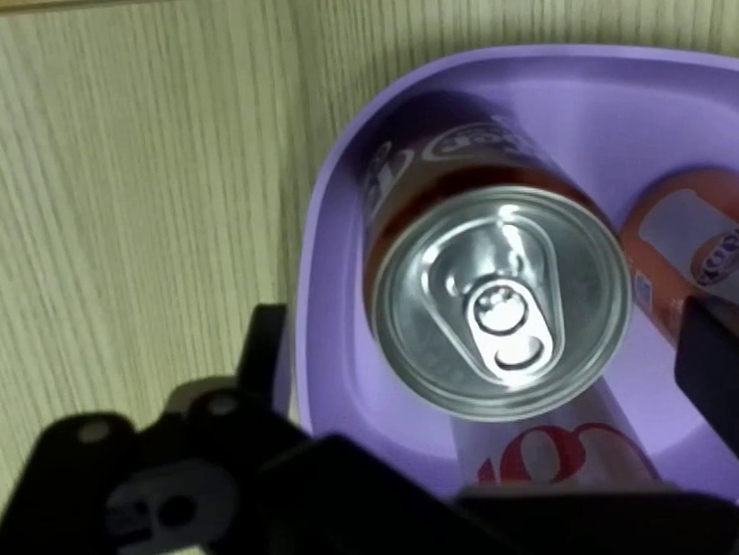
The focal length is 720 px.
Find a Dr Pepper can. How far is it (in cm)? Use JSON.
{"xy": [498, 306], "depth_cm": 15.5}
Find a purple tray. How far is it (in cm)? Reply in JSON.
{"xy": [640, 112], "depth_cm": 24.1}
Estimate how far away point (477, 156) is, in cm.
17.2
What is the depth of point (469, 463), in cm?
22.9
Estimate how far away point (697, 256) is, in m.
0.207
